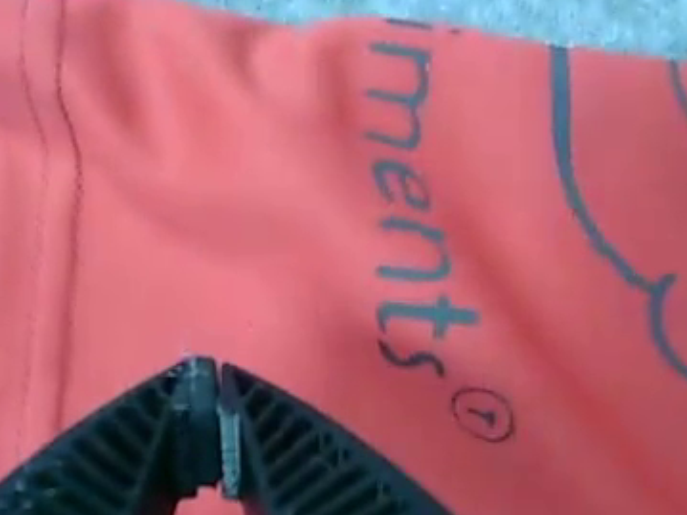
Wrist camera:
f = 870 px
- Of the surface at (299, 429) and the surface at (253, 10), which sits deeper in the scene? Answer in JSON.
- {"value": "surface at (253, 10)"}
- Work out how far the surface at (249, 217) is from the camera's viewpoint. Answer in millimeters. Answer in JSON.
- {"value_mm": 153}
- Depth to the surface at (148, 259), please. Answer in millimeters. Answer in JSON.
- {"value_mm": 153}
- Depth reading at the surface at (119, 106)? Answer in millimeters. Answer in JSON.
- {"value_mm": 153}
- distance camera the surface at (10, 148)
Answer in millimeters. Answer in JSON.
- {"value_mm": 153}
